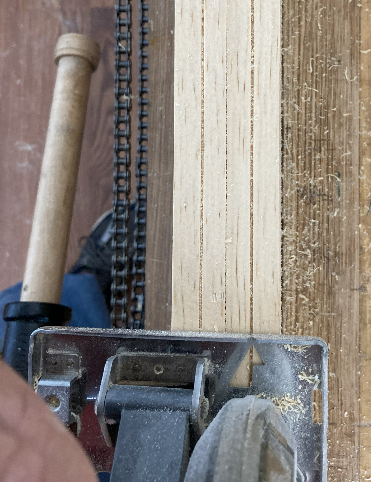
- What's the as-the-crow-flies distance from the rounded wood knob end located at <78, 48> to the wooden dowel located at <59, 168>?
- about 81 millimeters
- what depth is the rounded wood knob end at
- about 420 millimeters
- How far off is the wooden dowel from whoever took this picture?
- about 402 millimeters
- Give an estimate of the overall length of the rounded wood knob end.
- about 29 millimeters
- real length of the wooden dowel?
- about 165 millimeters
